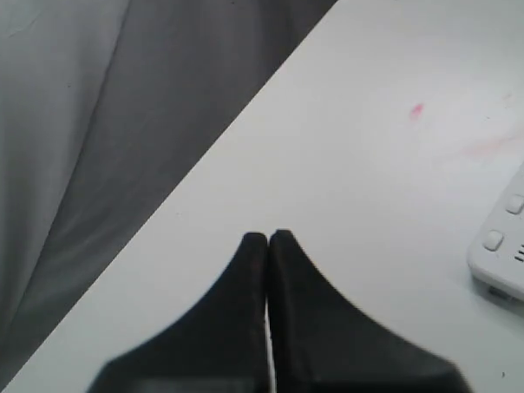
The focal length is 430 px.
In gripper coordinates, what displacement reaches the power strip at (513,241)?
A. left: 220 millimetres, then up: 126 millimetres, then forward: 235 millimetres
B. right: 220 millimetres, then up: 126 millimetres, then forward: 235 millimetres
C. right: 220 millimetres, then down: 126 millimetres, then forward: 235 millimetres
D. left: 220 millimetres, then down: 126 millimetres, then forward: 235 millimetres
C
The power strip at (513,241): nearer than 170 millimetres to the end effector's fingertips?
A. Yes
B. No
B
